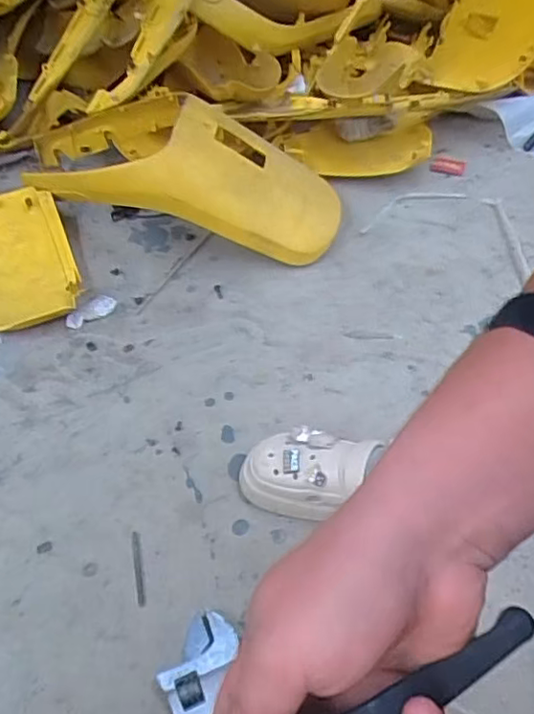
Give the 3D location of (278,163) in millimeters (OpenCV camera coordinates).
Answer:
(20, -358, 1116)

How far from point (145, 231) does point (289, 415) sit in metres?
0.50

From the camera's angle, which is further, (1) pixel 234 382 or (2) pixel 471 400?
(1) pixel 234 382

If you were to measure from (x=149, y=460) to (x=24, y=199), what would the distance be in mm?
610

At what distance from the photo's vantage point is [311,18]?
55.29 inches

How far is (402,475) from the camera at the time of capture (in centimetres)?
23.7

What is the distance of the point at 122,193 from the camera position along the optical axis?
3.368ft

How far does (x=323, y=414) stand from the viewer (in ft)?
2.93

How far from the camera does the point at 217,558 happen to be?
0.76 metres

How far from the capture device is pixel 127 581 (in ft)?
2.42

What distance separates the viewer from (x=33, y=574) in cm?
74.8

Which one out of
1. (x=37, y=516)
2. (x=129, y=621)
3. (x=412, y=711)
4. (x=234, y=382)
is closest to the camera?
(x=412, y=711)

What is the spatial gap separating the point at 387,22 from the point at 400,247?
794 millimetres

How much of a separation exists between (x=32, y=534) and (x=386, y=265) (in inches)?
28.38

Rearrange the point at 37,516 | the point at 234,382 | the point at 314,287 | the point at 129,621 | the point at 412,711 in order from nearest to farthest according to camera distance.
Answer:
the point at 412,711 → the point at 129,621 → the point at 37,516 → the point at 234,382 → the point at 314,287

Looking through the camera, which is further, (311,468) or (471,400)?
(311,468)

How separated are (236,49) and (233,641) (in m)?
1.28

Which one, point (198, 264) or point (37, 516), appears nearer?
point (37, 516)

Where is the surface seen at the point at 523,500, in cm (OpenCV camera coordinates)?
(10.0, 5.6, 23.5)

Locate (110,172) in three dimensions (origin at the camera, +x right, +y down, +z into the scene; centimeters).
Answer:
(-26.3, -31.0, 101.4)

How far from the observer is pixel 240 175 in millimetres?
1034

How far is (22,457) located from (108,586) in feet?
0.77

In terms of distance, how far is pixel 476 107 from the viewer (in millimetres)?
1335
